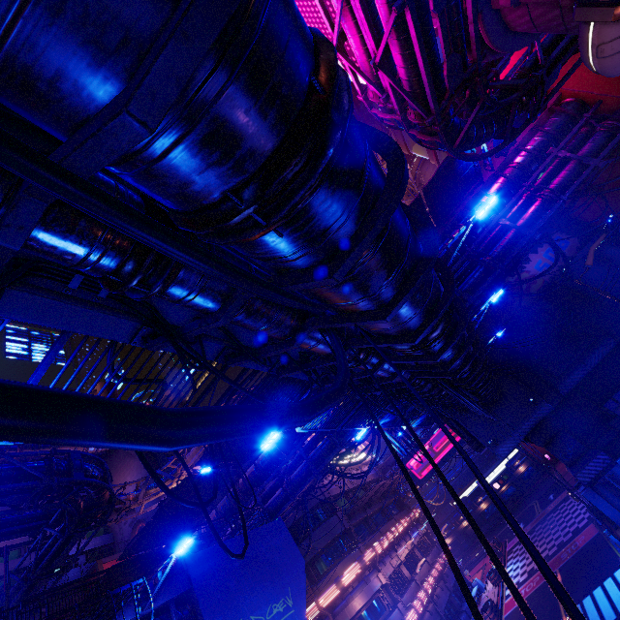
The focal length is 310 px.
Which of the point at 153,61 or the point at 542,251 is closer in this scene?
the point at 153,61

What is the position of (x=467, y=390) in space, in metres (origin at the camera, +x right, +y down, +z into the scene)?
(6.75, 3.47, 13.29)

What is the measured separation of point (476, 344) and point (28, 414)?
10.4m

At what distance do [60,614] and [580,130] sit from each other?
32514mm

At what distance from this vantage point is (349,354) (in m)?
6.48

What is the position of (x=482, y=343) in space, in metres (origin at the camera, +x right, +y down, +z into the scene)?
(16.69, 3.23, 29.92)

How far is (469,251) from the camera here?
64.3 feet

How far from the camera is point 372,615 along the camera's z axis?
24.2 m

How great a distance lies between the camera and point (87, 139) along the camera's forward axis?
1.54 meters

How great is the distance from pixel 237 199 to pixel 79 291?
2661mm

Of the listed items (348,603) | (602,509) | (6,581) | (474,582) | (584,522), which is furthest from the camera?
(474,582)

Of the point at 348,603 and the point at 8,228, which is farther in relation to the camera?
the point at 348,603

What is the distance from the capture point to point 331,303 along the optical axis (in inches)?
166

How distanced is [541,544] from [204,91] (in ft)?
149

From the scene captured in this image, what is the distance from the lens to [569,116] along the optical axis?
19.1 m

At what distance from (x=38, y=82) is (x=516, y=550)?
168 feet

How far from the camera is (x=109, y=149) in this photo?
1585 millimetres

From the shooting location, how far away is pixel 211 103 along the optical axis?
169cm

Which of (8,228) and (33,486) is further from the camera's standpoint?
(33,486)

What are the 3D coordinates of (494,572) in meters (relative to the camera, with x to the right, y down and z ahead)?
(18.95, 26.90, 31.83)

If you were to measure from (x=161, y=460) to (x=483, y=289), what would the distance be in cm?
4733

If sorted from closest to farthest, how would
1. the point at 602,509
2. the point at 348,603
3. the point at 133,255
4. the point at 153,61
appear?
the point at 153,61 → the point at 133,255 → the point at 602,509 → the point at 348,603

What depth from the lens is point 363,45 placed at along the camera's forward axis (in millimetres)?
11773
